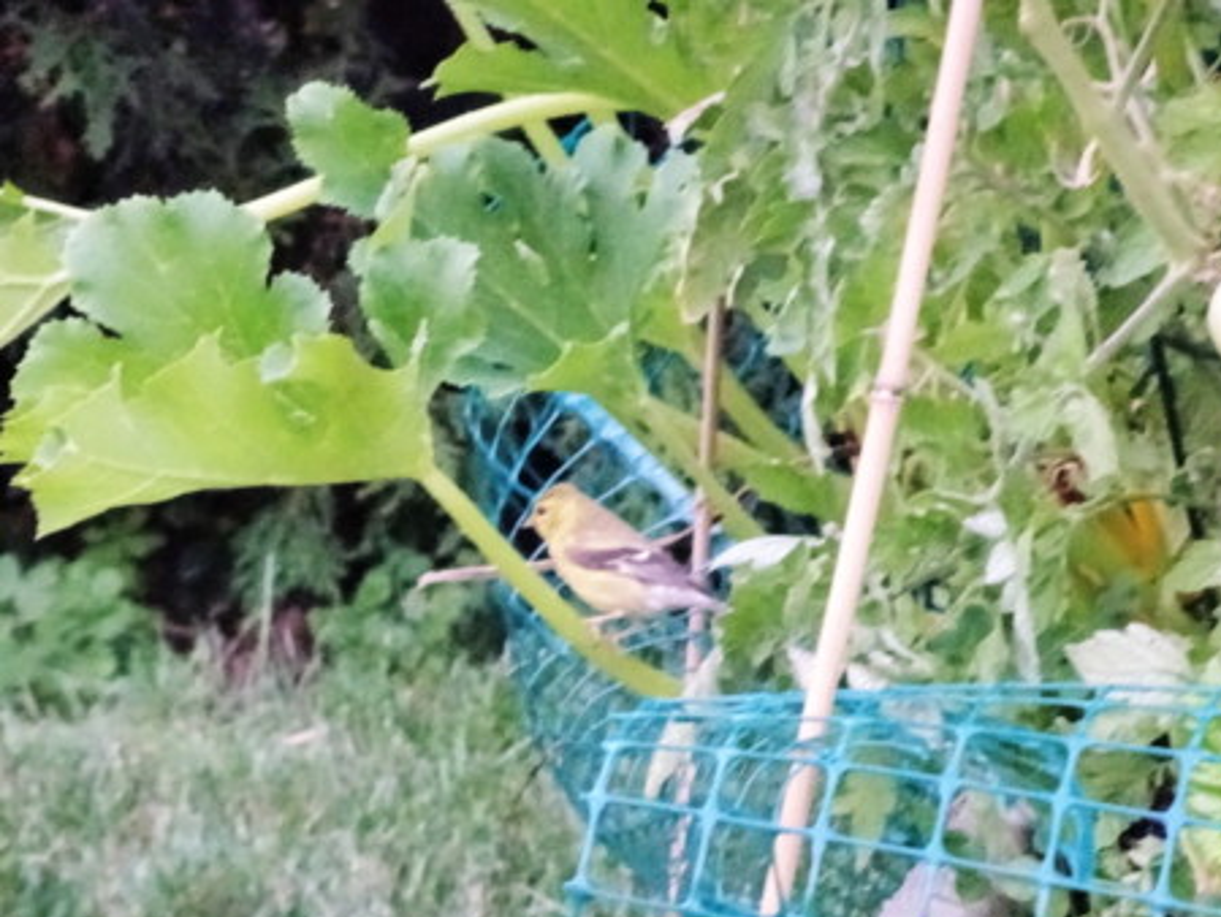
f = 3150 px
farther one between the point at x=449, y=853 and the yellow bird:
the point at x=449, y=853
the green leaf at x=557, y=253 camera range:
1.8 metres
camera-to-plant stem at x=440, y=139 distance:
1.9 metres
